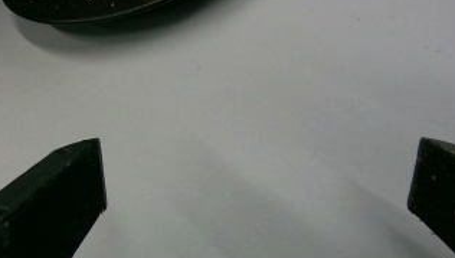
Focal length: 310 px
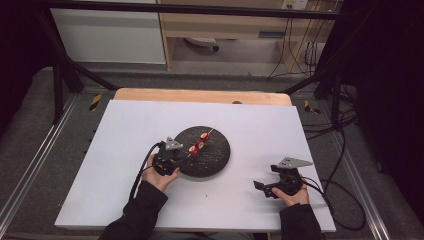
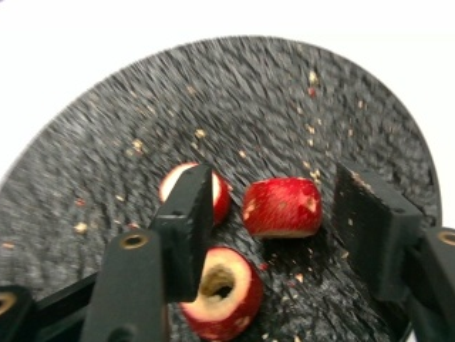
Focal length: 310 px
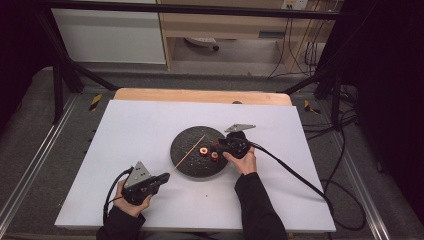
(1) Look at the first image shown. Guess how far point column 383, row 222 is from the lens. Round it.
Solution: The camera is 11 cm from point column 383, row 222.
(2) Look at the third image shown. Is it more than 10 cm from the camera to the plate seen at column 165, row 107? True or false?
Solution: True
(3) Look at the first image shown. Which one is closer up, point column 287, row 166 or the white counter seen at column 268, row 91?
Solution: Point column 287, row 166 is the nearer one.
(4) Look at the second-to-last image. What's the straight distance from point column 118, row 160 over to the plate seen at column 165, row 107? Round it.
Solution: About 4 cm.
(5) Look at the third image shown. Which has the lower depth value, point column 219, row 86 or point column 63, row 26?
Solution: Closer: point column 219, row 86
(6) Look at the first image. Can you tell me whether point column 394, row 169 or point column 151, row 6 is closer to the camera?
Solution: Point column 394, row 169 is the nearer one.
